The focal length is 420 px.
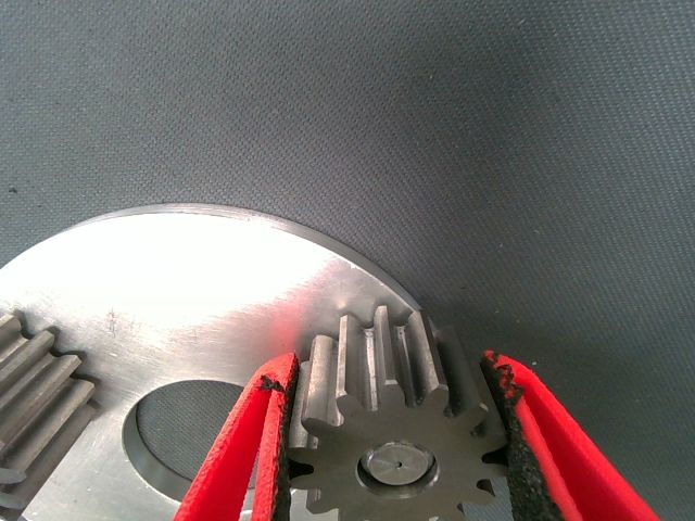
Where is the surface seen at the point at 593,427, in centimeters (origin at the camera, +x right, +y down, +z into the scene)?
(7.2, 5.2, 12.4)

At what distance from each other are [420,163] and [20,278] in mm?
95

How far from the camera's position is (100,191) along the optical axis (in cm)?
9.4

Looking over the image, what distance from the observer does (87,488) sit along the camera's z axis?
0.410 ft

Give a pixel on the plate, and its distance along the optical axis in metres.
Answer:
(196, 281), 0.095 metres

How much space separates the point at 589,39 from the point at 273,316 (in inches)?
3.51

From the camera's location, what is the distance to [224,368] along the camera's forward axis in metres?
0.105

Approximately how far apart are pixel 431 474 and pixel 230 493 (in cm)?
3.9

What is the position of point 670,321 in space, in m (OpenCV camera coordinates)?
(0.083, 0.018, 0.109)

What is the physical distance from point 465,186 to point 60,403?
0.108 metres

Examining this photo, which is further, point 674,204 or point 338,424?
point 674,204

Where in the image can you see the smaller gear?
(391, 434)

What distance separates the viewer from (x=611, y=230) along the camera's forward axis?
9.9 centimetres

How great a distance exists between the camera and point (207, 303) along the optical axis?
0.097 m

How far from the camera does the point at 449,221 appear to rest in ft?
0.319

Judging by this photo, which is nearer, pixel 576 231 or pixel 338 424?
pixel 338 424

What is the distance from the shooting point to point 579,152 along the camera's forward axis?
9.1cm

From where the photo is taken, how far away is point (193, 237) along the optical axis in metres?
0.092

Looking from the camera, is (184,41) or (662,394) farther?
(662,394)
